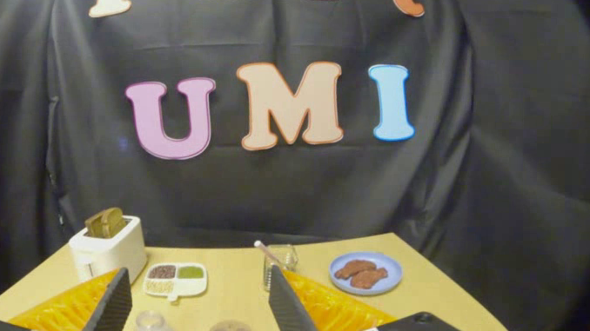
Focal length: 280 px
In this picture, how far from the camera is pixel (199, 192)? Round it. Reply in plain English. I'd estimate 91 centimeters.
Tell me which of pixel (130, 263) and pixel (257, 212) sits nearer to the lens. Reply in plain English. Pixel (130, 263) is nearer the lens.
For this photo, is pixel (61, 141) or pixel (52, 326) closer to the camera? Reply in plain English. Pixel (52, 326) sits closer.
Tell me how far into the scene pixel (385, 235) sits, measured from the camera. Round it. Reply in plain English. Estimated at 94 centimeters.
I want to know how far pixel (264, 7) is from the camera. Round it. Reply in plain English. It's about 84 centimeters away.
